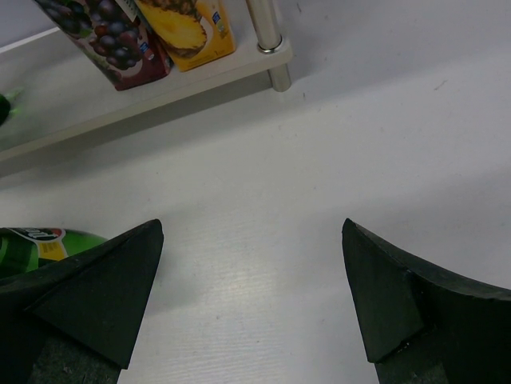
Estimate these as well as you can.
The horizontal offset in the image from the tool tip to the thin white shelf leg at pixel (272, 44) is 1.4cm to the right.
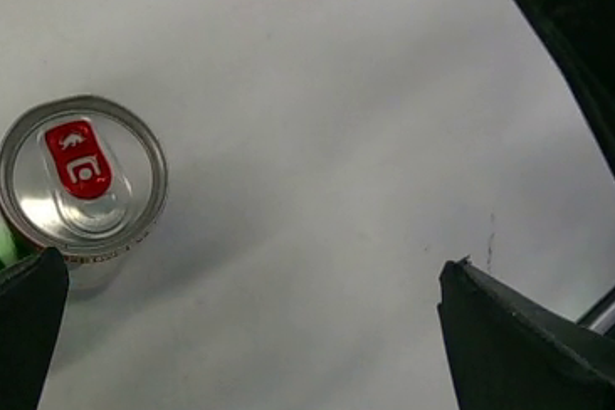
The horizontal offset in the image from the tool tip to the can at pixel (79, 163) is 5.4cm to the left.
